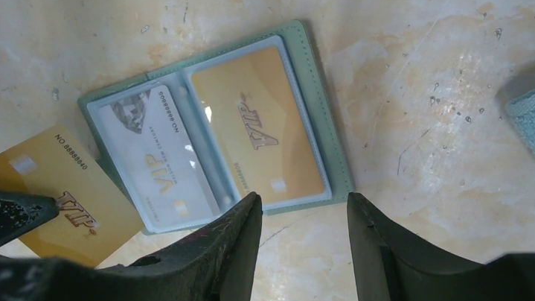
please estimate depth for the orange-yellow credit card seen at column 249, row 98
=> 7.3 in
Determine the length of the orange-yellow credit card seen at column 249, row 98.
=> 3.8 in
